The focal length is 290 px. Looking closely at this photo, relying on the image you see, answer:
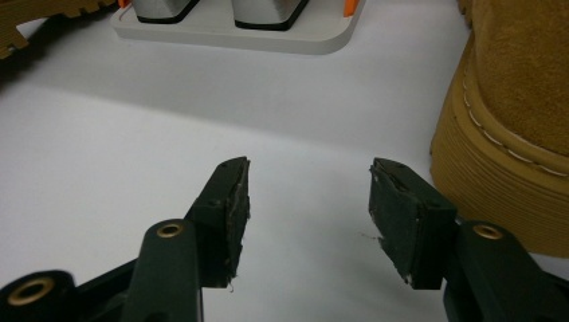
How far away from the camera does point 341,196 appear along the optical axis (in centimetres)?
15.3

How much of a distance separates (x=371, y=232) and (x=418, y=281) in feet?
0.212

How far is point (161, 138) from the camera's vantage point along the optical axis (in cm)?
20.1

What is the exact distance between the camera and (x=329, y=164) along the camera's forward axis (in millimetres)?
164

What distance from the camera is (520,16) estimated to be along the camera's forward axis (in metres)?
0.086

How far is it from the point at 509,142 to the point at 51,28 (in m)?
0.434

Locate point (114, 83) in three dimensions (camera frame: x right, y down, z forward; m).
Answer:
(-0.143, -0.066, 0.246)

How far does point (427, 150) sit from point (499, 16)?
7.6 cm

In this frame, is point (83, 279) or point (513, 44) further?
point (83, 279)

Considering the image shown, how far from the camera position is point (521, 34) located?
0.086 meters

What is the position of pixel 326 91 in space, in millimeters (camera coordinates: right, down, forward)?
(29, -47, 194)

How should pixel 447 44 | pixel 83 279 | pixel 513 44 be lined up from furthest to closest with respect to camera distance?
1. pixel 447 44
2. pixel 83 279
3. pixel 513 44

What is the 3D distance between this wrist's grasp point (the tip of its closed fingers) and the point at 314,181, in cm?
4.9

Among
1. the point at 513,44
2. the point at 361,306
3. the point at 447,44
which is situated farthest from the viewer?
the point at 447,44

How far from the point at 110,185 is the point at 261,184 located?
3.99 inches

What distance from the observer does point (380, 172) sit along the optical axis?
0.093 meters

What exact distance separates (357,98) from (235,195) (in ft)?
0.424

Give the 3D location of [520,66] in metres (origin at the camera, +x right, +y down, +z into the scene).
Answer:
(0.073, -0.029, 0.089)

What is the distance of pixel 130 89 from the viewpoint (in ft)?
0.780

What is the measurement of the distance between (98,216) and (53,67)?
198 mm

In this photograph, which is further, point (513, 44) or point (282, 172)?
point (282, 172)

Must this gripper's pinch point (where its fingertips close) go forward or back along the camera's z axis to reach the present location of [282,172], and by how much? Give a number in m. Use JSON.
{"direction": "forward", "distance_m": 0.055}

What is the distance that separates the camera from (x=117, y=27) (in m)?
0.278

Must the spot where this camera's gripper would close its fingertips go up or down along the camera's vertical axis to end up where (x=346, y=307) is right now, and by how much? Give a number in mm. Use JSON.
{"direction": "down", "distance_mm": 55}

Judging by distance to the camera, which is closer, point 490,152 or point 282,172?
point 490,152

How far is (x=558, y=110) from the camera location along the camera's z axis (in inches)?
3.34

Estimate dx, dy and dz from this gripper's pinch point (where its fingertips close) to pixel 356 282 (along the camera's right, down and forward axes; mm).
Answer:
(23, 46, 17)
